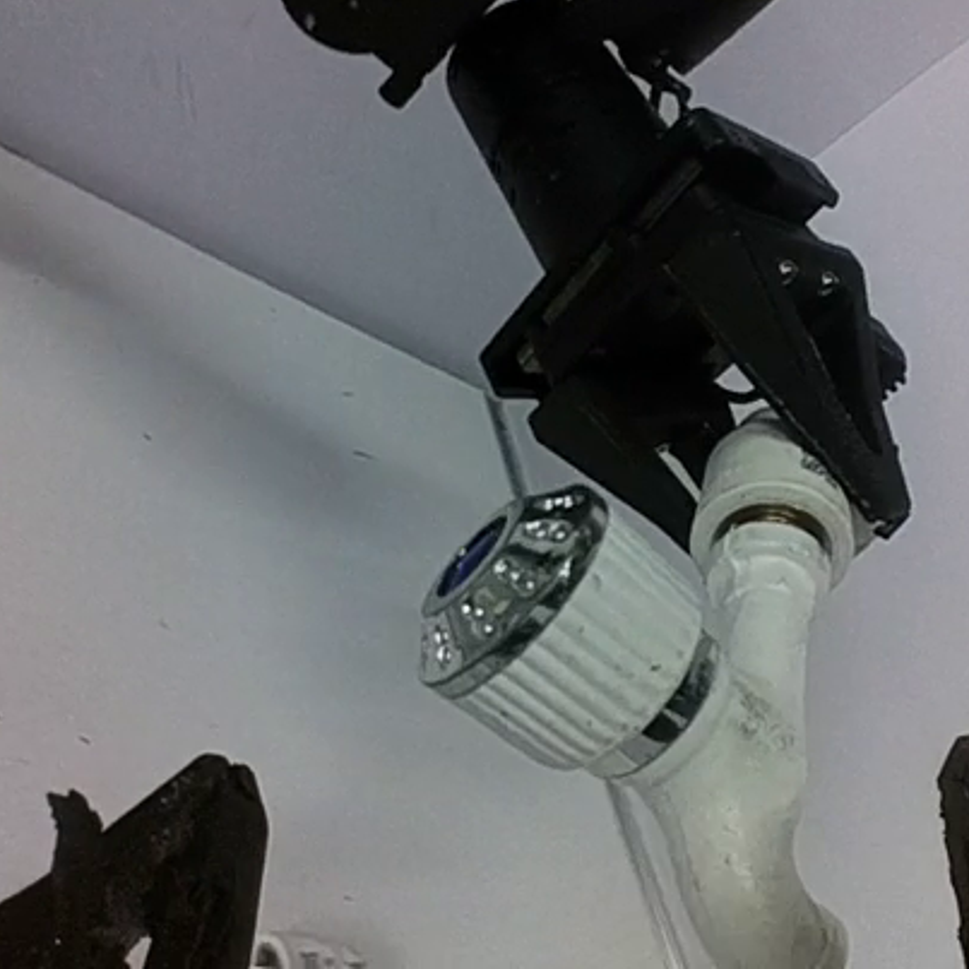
Tell me the along-axis distance from the gripper's tips to the stubby white pipe fitting at (568, 643). Answer in centimetres. Tell me briefly. Looks like 3.1 cm.
lateral delta fingertips to the stubby white pipe fitting at (568, 643)
Answer in centimetres. Tell me briefly. 0.6 cm left.
